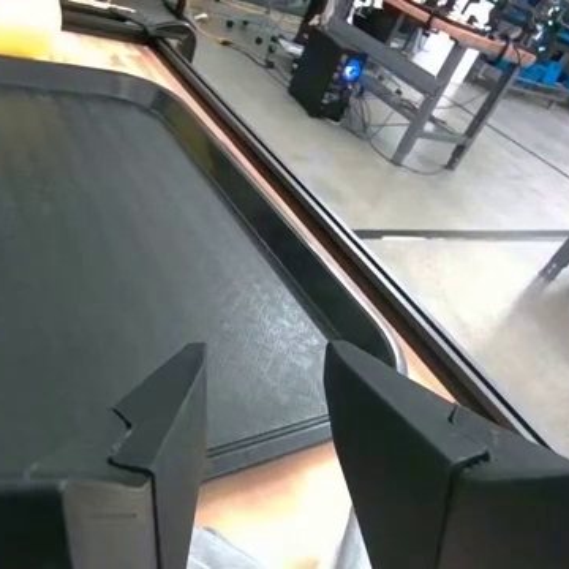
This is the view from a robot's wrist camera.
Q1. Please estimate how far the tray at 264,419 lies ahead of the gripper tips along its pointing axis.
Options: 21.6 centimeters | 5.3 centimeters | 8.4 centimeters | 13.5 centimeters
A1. 13.5 centimeters

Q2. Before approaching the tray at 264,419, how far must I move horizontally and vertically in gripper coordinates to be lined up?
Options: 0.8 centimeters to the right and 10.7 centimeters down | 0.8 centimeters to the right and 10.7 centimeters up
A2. 0.8 centimeters to the right and 10.7 centimeters down

